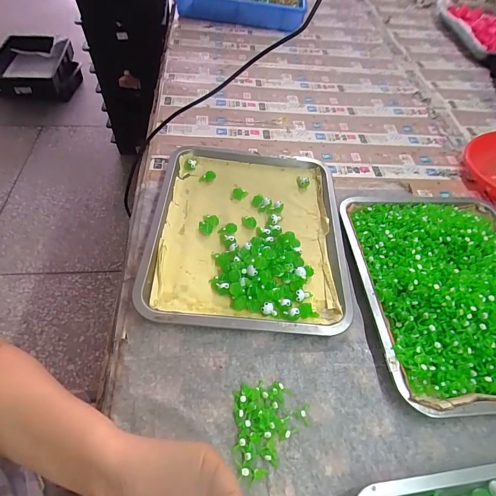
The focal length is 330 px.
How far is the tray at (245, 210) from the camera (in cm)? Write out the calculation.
Opposite edges: (133, 284), (350, 284)
Real size ≈ 31.1 cm
Size in the image = 350 - 133 = 217 px
Depth = focal length · real size / size in the image = 330 · 31.1 / 217 = 47.3 cm
